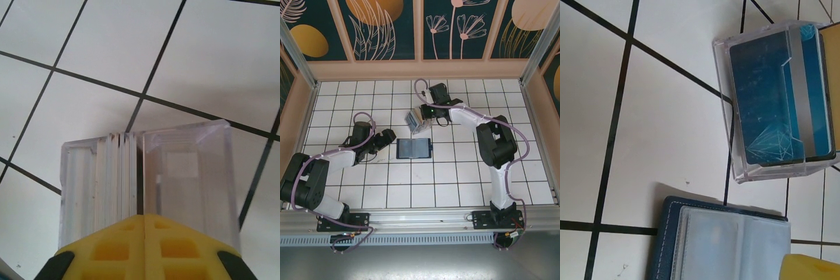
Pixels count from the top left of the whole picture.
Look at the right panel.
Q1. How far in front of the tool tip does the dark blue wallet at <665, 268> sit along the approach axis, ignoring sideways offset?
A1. 4cm

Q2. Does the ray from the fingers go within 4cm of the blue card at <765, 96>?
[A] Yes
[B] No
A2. B

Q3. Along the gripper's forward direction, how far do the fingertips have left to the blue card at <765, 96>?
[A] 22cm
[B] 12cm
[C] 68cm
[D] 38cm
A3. B

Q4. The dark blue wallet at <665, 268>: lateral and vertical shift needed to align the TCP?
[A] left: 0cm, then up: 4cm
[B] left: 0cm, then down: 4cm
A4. B

